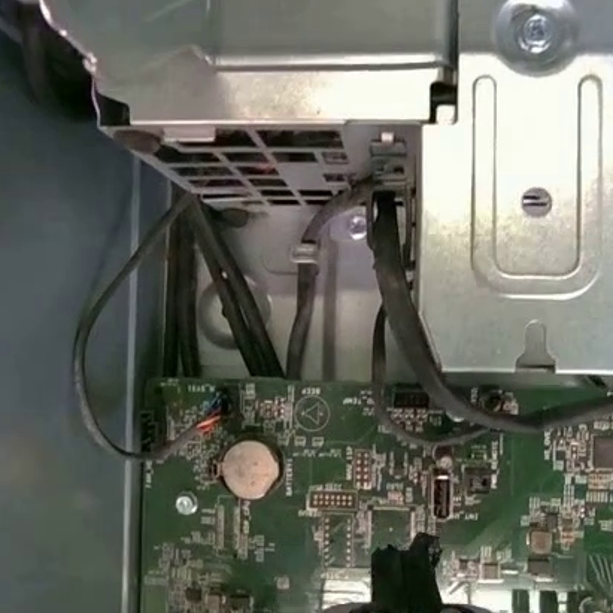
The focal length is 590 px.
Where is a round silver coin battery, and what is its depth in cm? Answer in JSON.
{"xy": [251, 472], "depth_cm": 20.3}
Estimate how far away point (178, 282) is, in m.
0.226
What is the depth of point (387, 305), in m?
0.137
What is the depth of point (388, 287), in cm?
13.6
